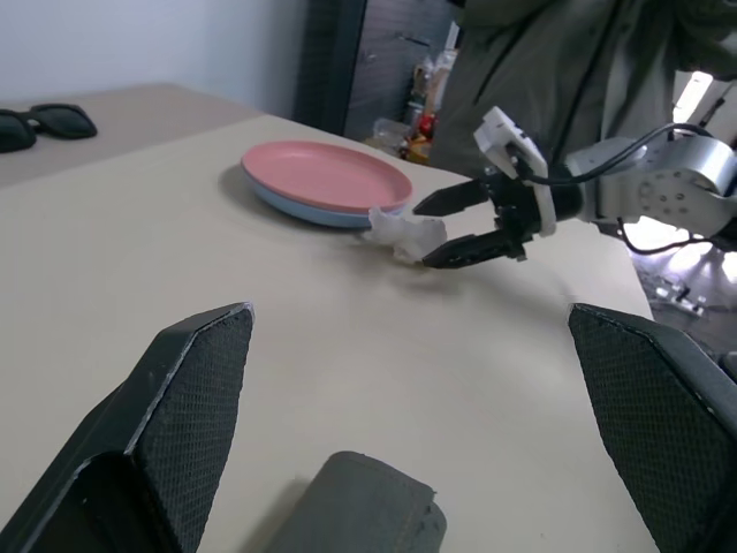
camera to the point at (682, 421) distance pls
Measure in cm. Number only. 6.5
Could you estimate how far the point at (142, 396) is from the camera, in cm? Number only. 6.3
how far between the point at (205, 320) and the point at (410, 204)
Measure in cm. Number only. 49.6
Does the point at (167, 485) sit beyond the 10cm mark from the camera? No.
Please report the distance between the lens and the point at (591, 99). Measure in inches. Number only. 31.4
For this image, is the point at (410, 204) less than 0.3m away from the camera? No.
